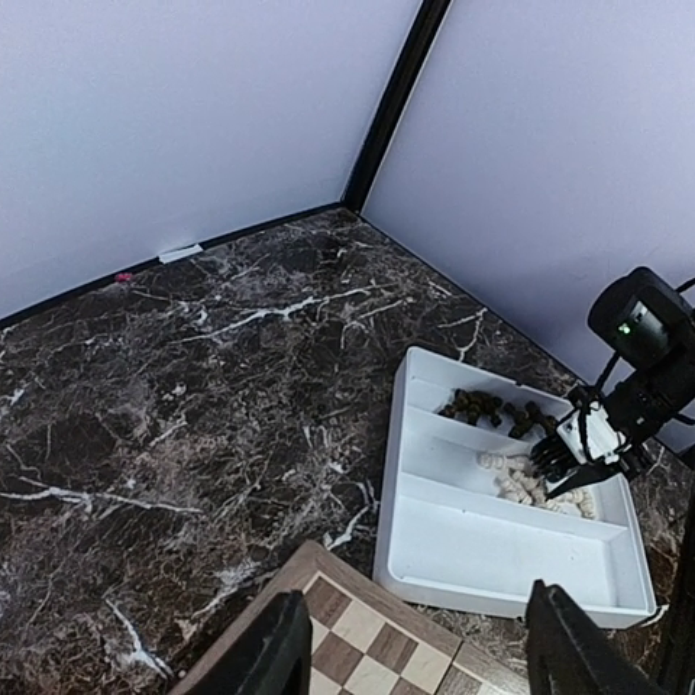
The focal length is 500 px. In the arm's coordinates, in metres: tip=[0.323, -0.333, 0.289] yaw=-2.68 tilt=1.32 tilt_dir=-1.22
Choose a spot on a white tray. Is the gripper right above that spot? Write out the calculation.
White tray: pixel (459, 549)
Where the gripper would land: below the image
Error right in the image ~ 0.152 m
Error up in the image ~ 0.172 m
Image right, in the arm's axes = (cos(yaw), sin(yaw)) = (cos(-2.68), sin(-2.68)) = (-0.895, -0.445)
Image up, in the arm's axes = (-sin(yaw), cos(yaw)) = (0.445, -0.895)
Move = error right * image right + error up * image up = 0.152 * (-0.895, -0.445) + 0.172 * (0.445, -0.895) = (-0.059, -0.222) m
New position = tip + move = (0.323, -0.333) + (-0.059, -0.222) = (0.264, -0.555) m
Distance to move = sqrt((-0.059)**2 + (-0.222)**2) = 0.230 m
Lined up (within 0.02 m)? 0.230 >= 0.02, so no
